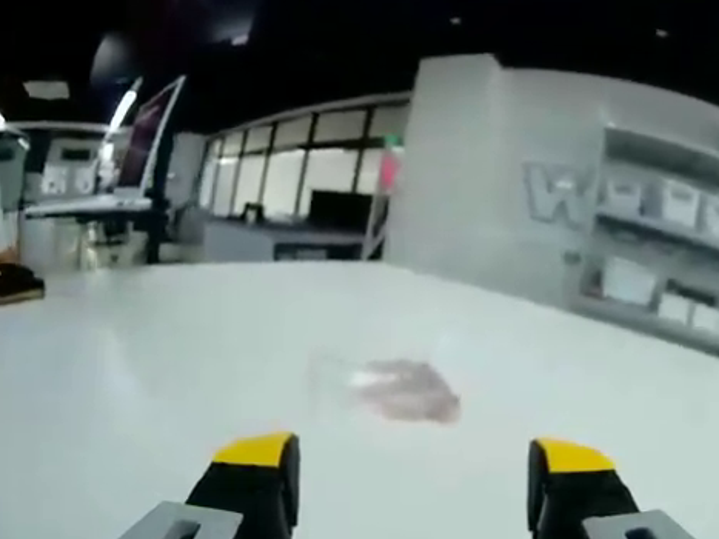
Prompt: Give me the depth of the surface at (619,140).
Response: About 1.51 meters from the camera.

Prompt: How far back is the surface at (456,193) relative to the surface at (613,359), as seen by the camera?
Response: Roughly 2.14 meters.

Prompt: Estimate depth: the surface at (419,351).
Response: Its depth is about 0.39 meters.

